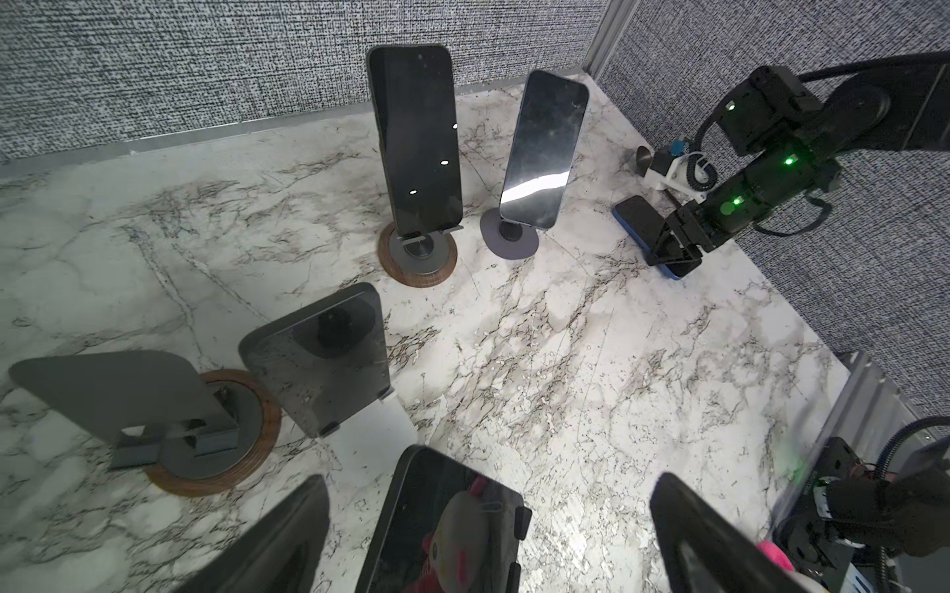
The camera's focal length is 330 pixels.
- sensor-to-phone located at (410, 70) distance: 266 mm
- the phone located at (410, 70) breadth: 70 mm
